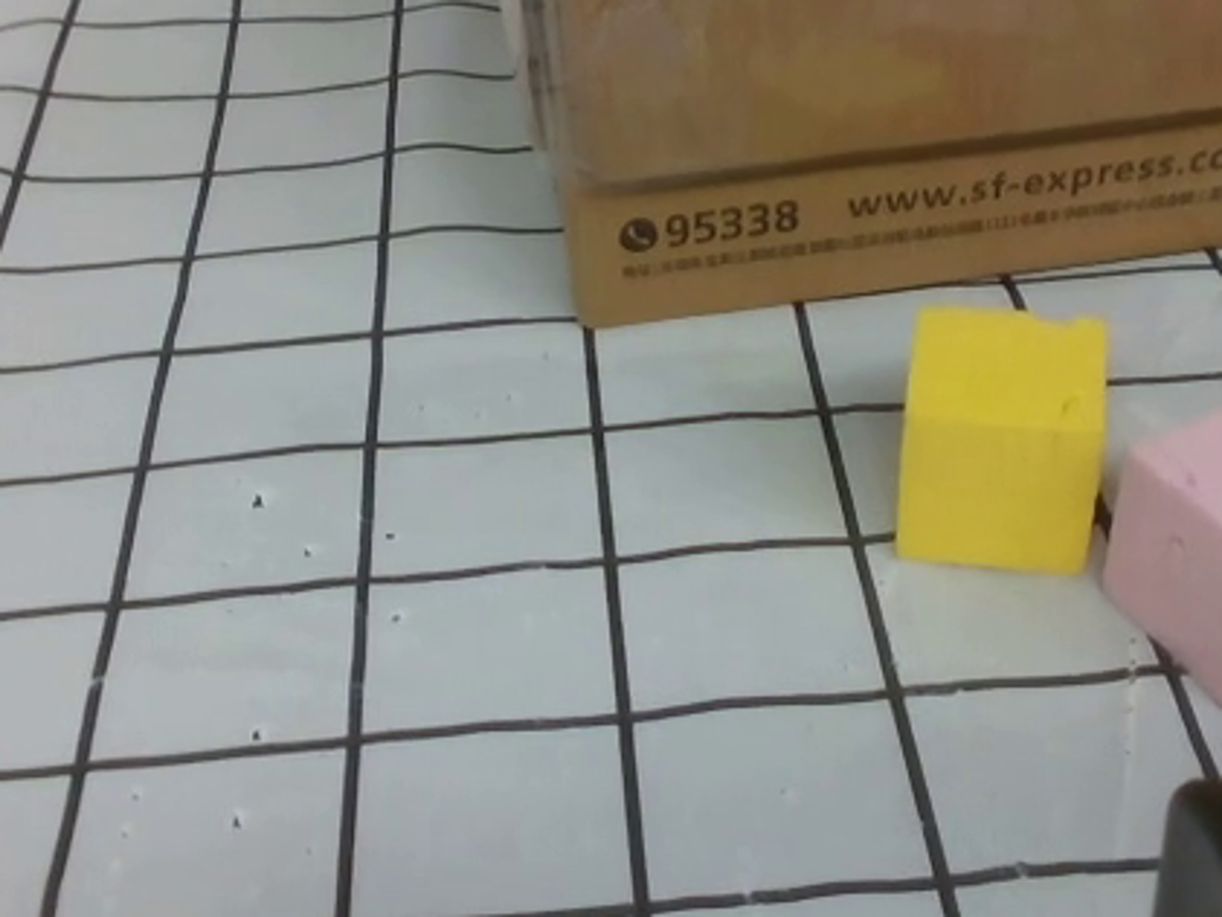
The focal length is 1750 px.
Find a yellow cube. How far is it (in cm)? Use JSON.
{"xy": [997, 442], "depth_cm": 31.9}
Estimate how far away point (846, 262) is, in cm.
40.0
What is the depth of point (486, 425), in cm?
38.2
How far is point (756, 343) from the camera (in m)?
0.40
